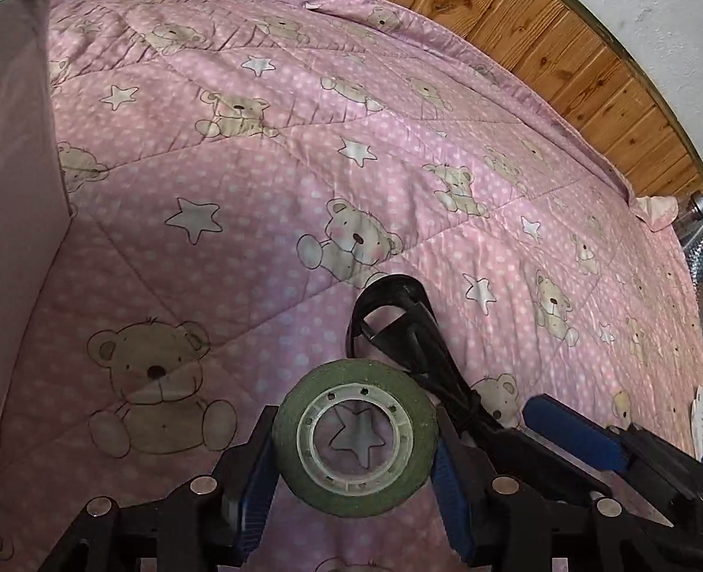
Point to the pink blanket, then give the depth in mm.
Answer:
[413, 155], 275 mm

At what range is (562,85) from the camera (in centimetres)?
46.0

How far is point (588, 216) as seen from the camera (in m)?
0.41

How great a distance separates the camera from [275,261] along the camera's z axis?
0.18 m

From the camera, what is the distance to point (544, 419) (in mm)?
148

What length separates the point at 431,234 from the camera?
236 mm

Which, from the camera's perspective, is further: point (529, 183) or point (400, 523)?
point (529, 183)

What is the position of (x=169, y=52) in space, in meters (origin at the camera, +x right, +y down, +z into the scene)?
(-0.149, -0.197, 0.228)

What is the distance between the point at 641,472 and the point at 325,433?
0.15 m

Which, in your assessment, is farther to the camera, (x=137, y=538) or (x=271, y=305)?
(x=271, y=305)

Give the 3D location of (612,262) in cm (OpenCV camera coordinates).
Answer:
(33.6, -3.9, 38.3)

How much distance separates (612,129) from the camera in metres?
0.51

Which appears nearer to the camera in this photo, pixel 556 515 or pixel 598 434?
pixel 556 515

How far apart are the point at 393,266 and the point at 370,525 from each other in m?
0.14

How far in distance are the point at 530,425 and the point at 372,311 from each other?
9.8 cm

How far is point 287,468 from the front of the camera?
0.310ft

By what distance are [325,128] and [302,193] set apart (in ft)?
0.25

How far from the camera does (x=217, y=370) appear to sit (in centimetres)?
13.8
